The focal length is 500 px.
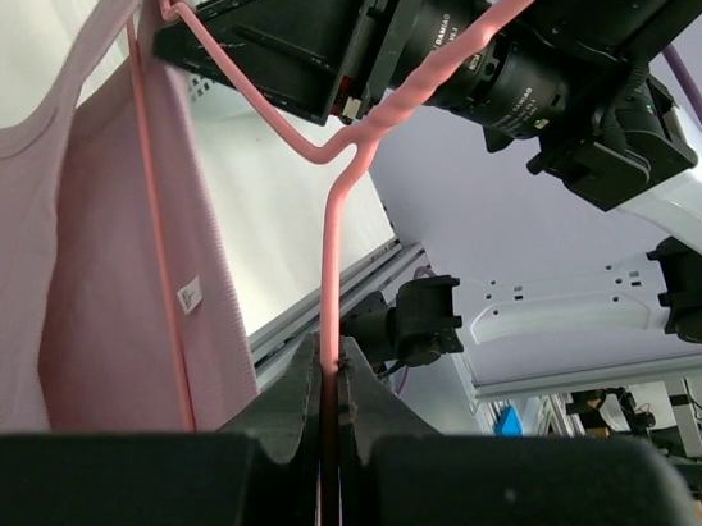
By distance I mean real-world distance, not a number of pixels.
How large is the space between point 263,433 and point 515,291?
1.550 feet

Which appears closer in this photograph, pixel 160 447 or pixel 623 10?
pixel 160 447

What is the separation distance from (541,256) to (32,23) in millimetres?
714

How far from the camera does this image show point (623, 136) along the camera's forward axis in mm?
271

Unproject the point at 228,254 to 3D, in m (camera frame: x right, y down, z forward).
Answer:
(-0.122, -0.009, 0.495)

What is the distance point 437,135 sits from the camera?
81.8 cm

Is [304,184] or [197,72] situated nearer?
[197,72]

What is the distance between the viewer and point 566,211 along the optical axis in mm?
767

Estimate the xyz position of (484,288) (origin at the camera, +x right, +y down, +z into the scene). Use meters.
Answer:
(0.140, 0.027, 0.527)

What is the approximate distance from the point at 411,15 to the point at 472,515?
0.226m

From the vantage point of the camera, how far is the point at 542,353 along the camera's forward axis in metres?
0.850

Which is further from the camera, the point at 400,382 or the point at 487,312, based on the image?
the point at 400,382

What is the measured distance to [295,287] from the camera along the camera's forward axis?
56.8 cm

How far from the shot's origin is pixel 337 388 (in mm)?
104

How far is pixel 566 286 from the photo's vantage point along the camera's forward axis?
0.492 metres

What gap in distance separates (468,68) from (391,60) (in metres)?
0.044

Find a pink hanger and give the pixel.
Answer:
[328, 255]

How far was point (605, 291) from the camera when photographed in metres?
0.474
